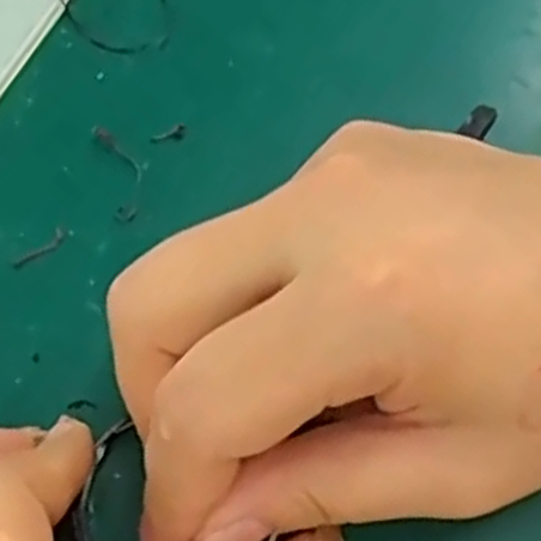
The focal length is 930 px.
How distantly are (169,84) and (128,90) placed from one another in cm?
1.1

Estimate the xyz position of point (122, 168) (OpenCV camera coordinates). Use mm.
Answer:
(-38, -27, 241)

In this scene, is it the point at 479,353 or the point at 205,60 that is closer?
the point at 479,353

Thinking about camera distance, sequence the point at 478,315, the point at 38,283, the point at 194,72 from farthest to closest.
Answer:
the point at 194,72, the point at 38,283, the point at 478,315

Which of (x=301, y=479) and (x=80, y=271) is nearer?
(x=301, y=479)

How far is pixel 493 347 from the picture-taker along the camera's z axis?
0.155 metres

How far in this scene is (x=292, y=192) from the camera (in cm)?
17.6

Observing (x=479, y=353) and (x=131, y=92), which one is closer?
(x=479, y=353)

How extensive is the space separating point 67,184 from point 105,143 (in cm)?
1.5

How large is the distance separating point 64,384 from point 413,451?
0.288ft

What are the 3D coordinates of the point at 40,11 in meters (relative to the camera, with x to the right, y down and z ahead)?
(-0.064, -0.072, 0.259)

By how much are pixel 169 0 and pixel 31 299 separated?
97mm

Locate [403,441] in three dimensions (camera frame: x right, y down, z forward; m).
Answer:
(0.025, 0.032, 0.173)

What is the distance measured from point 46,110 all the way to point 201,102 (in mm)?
42

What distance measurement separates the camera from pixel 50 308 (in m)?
0.226

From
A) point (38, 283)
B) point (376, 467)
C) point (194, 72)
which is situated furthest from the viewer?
point (194, 72)

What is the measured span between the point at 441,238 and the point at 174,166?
10.2 centimetres

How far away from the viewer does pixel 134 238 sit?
23.4 cm

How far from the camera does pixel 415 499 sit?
17.7 cm

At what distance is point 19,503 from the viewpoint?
6.39 inches

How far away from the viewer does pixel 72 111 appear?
247 millimetres

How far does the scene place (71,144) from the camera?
0.798ft

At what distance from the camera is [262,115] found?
253mm
